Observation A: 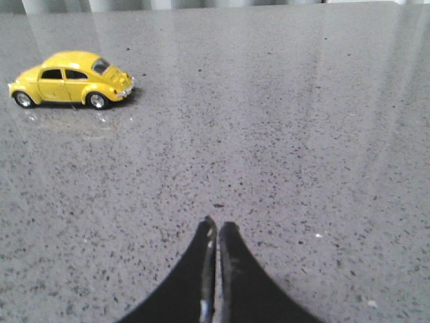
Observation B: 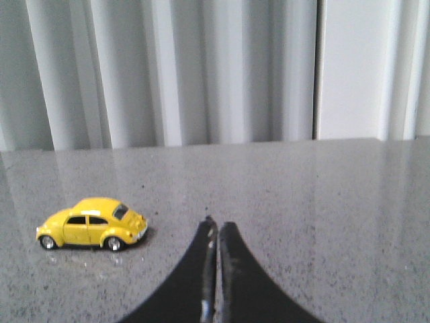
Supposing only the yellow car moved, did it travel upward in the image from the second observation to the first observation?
yes
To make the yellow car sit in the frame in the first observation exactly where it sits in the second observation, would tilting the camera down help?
no
